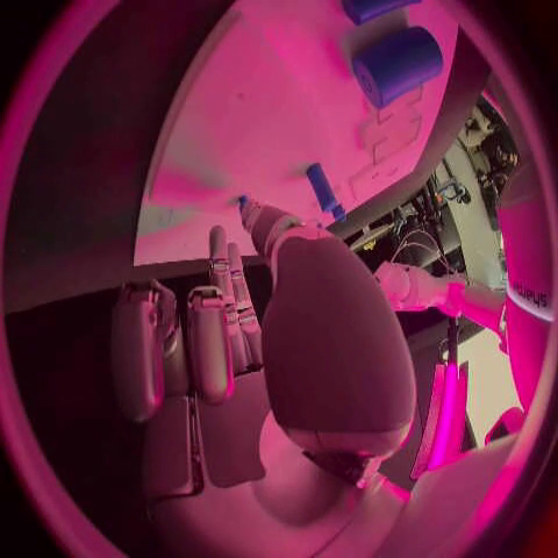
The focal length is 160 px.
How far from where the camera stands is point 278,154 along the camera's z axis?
0.398 ft

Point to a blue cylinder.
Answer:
(398, 64)

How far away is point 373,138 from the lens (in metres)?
0.116

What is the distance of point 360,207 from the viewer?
1.194 ft

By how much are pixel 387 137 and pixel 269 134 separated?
0.123m

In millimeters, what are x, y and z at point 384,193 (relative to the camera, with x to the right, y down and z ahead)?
(285, -179, 331)

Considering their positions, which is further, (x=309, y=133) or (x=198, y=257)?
(x=198, y=257)

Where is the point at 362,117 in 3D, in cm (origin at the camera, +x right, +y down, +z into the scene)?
(8.1, -12.1, 10.4)

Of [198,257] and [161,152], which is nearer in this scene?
[161,152]

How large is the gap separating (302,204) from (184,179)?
0.168m

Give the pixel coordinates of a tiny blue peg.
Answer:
(241, 201)

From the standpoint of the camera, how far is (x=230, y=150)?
9.9 cm

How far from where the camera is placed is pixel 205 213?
0.489 ft

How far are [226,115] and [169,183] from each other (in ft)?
0.193

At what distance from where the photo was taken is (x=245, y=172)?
12.6 cm

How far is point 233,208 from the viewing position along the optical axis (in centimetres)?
16.5

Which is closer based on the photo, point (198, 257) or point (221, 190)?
point (221, 190)

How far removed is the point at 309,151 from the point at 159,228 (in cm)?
16.1

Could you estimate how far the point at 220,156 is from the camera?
0.325ft
